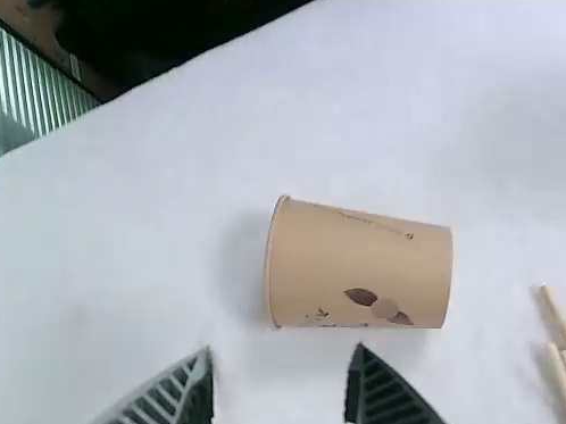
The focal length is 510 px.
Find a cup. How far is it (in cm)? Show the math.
Position in the image: (359, 266)
Endpoints: (264, 261), (452, 271)
Span in pixels = sqrt((452 - 264)^2 + (271 - 261)^2) = 188 px
Actual span ≈ 8.1 cm
Distance = focal length * actual span / span in pixels = 510 * 8.1 / 188 = 22.0 cm
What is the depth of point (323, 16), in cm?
30.5
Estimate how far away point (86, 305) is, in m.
0.323
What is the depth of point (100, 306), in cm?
32.0
